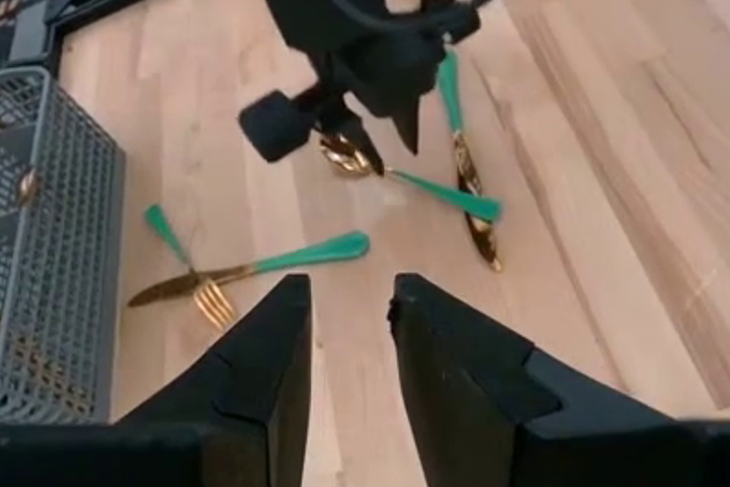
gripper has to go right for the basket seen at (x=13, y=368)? nope
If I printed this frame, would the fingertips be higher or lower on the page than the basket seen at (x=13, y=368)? The fingertips are higher in the frame.
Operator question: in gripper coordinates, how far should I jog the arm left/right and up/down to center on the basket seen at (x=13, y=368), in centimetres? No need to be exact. The gripper should go 22 centimetres to the left and 20 centimetres down.
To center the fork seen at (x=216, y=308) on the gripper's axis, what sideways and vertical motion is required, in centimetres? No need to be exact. The sideways and vertical offset from the gripper's axis to the fork seen at (x=216, y=308) is 8 centimetres to the left and 20 centimetres down.
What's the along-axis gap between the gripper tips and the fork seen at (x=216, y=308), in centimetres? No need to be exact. I'd say 35 centimetres.
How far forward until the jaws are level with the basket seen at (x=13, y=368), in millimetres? Close to 258 millimetres.
